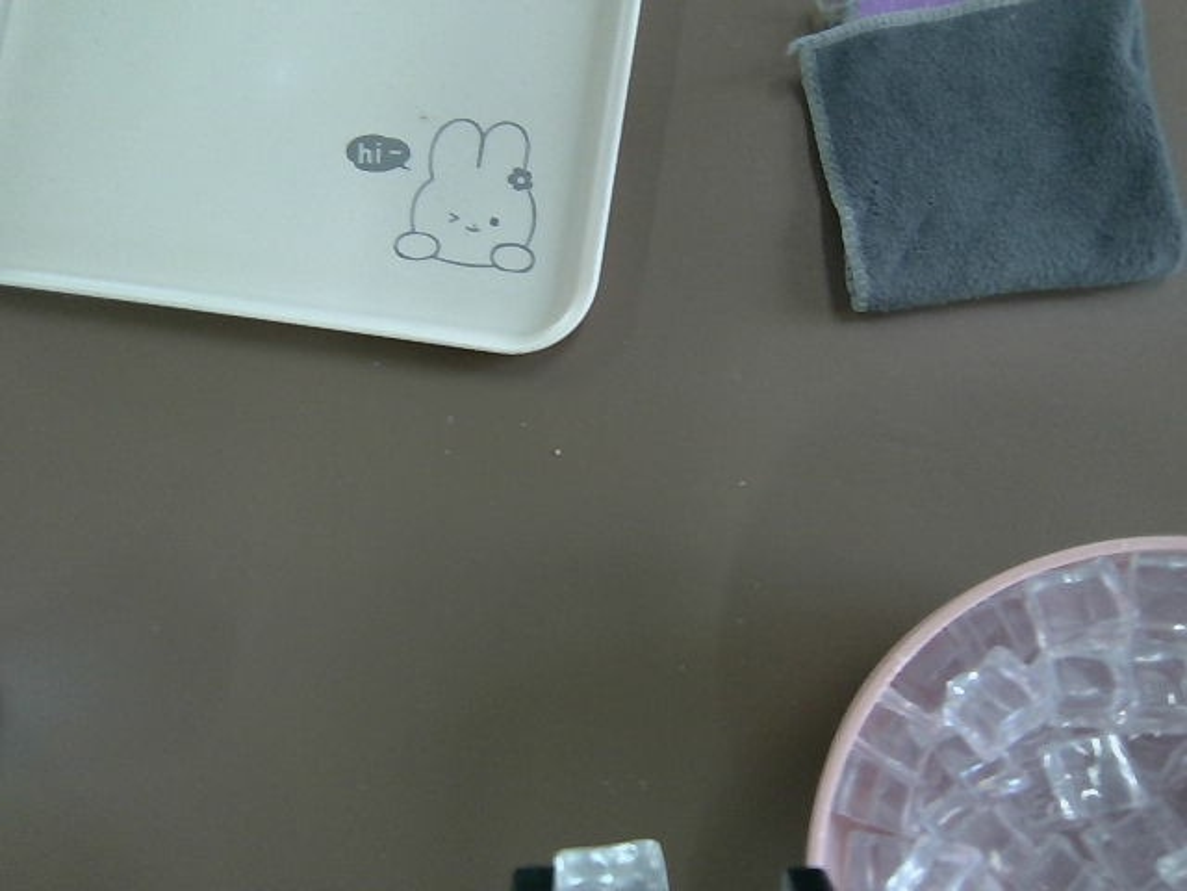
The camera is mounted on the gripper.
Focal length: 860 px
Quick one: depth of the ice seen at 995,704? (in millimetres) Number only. 260
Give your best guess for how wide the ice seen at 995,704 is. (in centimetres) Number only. 2.9
